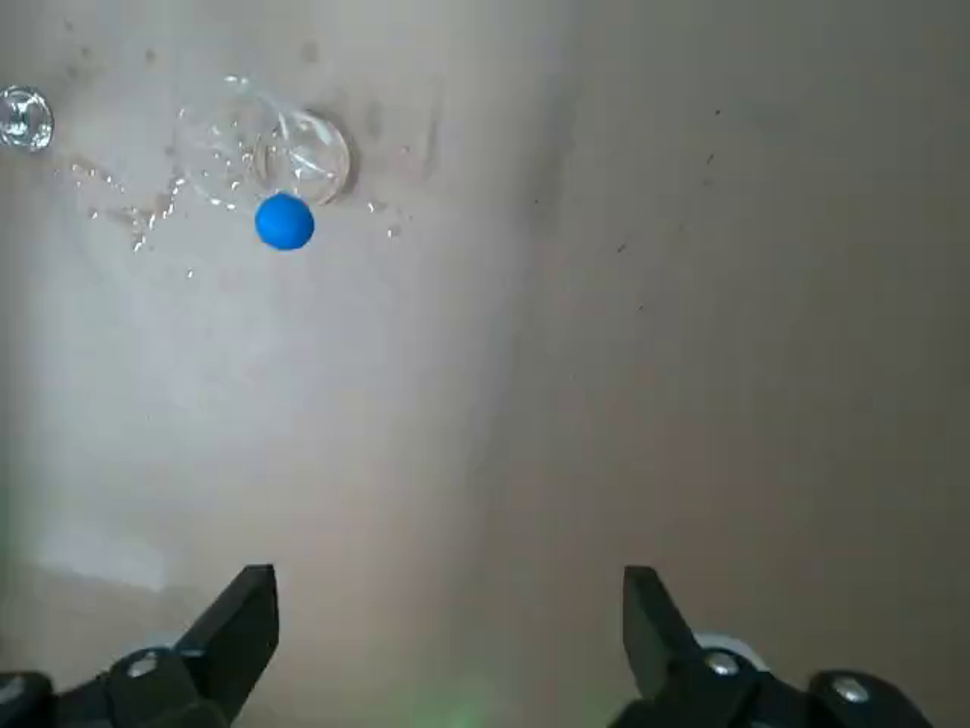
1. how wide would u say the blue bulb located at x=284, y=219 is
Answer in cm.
3.3cm
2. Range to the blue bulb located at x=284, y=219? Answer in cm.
34.6cm
